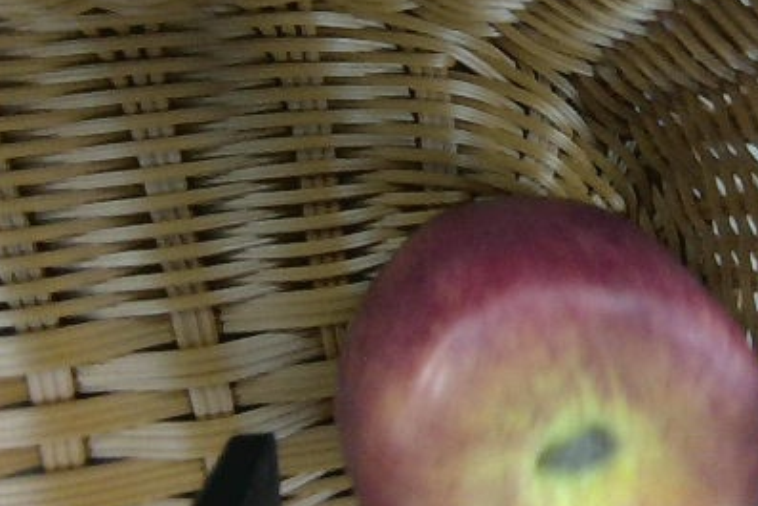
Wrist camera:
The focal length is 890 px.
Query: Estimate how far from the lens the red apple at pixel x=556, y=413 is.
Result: 6.2 in
